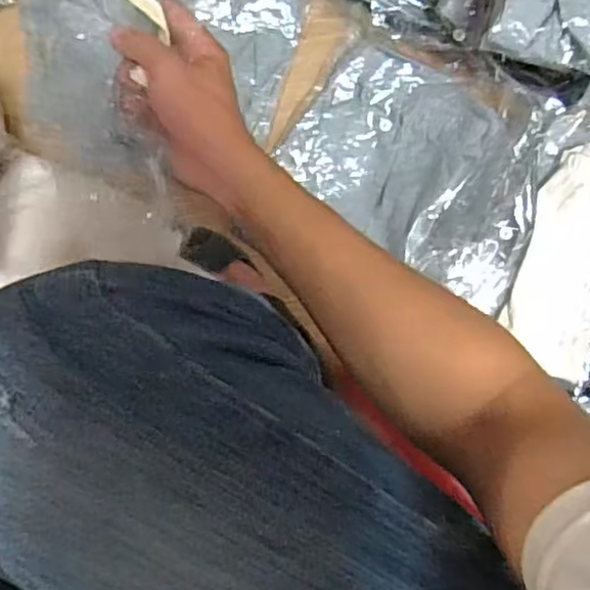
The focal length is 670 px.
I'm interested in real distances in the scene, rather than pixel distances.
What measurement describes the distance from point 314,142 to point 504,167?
8.11 inches

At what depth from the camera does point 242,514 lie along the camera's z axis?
0.27m

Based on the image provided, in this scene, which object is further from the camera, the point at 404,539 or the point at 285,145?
the point at 285,145

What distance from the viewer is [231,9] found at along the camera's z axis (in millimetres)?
716

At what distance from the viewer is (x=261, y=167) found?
0.45 meters

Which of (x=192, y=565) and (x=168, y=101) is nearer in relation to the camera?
(x=192, y=565)

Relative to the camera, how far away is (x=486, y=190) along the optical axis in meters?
0.71

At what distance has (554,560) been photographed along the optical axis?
0.27 meters

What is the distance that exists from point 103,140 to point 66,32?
7.8 centimetres

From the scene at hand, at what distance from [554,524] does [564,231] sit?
0.46 m

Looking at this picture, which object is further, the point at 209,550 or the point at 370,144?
the point at 370,144

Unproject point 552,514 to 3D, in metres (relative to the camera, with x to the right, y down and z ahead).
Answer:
(0.112, 0.096, 0.287)

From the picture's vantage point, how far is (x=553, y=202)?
0.68 metres

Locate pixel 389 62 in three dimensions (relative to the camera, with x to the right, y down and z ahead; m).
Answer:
(0.103, -0.252, 0.726)

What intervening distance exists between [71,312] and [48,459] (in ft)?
0.19

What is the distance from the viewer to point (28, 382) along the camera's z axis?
0.839 feet

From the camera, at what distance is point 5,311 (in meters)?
0.28

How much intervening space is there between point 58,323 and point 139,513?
0.08 metres

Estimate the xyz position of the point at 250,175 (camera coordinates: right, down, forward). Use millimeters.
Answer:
(-29, -79, 447)

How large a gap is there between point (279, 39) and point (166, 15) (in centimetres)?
28.3

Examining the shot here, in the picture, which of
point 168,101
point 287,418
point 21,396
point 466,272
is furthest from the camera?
point 466,272

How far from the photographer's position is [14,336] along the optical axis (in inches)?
10.48

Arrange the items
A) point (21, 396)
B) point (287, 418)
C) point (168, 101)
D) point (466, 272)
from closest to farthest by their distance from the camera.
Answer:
point (21, 396)
point (287, 418)
point (168, 101)
point (466, 272)
